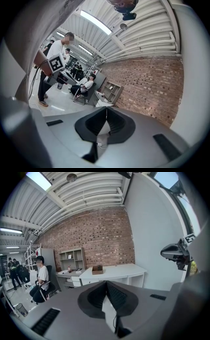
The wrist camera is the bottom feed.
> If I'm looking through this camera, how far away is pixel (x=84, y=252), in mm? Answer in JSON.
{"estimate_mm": 1317}
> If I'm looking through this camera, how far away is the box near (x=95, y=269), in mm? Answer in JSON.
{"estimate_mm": 938}
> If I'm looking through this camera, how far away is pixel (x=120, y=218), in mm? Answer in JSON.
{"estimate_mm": 1177}
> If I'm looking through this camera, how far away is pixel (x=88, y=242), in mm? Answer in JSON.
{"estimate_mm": 1285}
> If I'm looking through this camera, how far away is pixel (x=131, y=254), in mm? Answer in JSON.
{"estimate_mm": 1257}
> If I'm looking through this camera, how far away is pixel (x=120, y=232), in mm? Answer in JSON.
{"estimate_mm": 1216}
